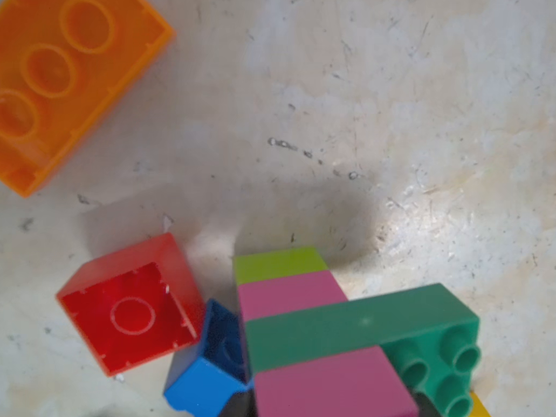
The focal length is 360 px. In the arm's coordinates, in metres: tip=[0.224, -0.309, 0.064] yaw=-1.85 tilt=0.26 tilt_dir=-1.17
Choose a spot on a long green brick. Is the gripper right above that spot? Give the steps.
Long green brick: pixel (289, 262)
Where the gripper would land: (291, 291)
Error right in the picture ≈ -0.002 m
Error up in the picture ≈ 0.018 m
Picture right, in the arm's axes = (cos(yaw), sin(yaw)) = (cos(-1.85), sin(-1.85)) = (-0.276, -0.961)
Picture up, in the arm's axes = (-sin(yaw), cos(yaw)) = (0.961, -0.276)
Move = error right * picture right + error up * picture up = -0.002 * (-0.276, -0.961) + 0.018 * (0.961, -0.276) = (0.018, -0.003) m
Target = tip + move = (0.224, -0.309) + (0.018, -0.003) = (0.242, -0.312) m
Distance to move = sqrt(0.018^2 + (-0.003)^2) = 0.018 m
Lined up (within 0.02 m)? 0.018 < 0.02, so yes
